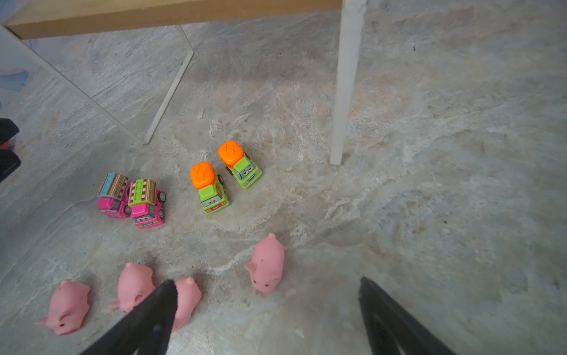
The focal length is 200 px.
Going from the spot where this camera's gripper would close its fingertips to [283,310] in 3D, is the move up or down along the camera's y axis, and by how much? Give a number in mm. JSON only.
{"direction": "down", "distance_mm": 68}

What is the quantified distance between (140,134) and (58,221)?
0.160 meters

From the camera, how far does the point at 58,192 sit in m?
0.308

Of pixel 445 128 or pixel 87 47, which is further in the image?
pixel 87 47

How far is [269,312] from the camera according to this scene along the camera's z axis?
188 millimetres

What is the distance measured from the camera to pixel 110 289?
230 millimetres

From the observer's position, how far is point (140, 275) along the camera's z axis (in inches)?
8.17

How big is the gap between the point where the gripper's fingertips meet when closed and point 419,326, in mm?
58

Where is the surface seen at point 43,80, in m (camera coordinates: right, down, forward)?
(-0.529, -0.213, 0.468)

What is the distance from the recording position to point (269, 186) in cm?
24.2

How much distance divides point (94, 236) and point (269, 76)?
32.7 cm

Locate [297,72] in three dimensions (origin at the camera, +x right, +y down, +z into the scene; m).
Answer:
(0.045, -0.153, 0.312)

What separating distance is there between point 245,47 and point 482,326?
44.4 cm

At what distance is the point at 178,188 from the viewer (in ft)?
0.875

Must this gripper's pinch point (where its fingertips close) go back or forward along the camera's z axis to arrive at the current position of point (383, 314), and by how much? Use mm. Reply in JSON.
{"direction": "back", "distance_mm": 20}

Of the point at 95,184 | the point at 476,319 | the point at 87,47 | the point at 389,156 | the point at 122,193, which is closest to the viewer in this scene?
the point at 476,319

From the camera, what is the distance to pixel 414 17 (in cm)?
31.0

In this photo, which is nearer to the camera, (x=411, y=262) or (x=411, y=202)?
(x=411, y=262)

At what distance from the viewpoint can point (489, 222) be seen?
0.599 feet

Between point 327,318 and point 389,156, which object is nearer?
point 327,318

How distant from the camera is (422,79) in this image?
10.26 inches

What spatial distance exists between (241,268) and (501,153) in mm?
291

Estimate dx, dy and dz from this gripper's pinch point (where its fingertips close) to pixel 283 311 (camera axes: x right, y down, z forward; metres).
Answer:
(0.015, 0.068, 0.092)

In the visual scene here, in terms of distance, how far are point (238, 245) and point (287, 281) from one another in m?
0.063

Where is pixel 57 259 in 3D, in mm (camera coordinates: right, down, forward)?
(-275, 101, 259)

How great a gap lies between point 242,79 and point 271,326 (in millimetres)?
319

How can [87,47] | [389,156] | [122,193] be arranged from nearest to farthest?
[389,156]
[122,193]
[87,47]
